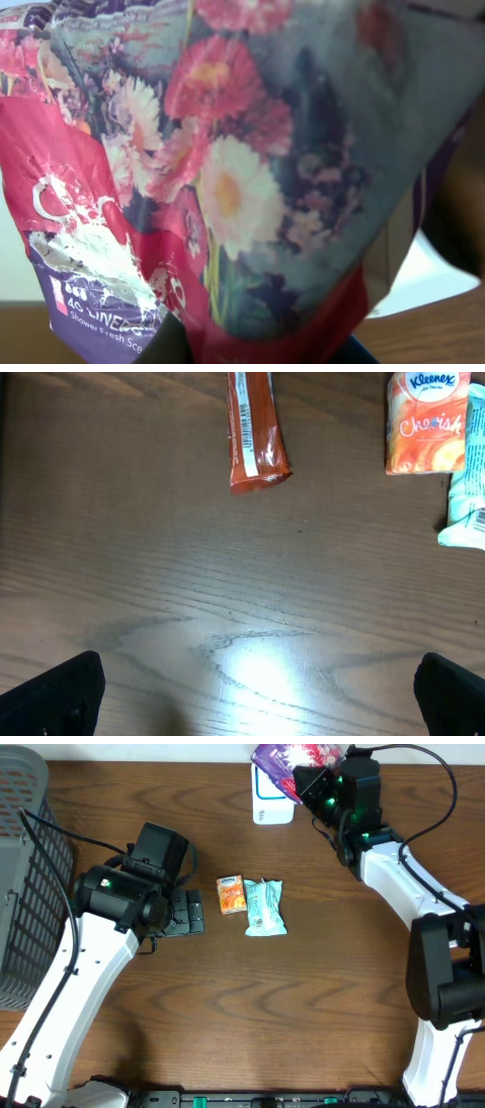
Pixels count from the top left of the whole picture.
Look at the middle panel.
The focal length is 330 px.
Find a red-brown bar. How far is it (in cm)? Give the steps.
Location: (253, 427)
Endpoints: (230, 433), (280, 430)
Size in pixels = √((280 - 230)² + (433 - 430)²) = 50 px
Real size ≈ 3.9 cm
Depth = focal length · real size / size in pixels = 330 · 3.9 / 50 = 25.7 cm
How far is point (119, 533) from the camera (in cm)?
28.7
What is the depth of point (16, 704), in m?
0.065
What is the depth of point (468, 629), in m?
0.293
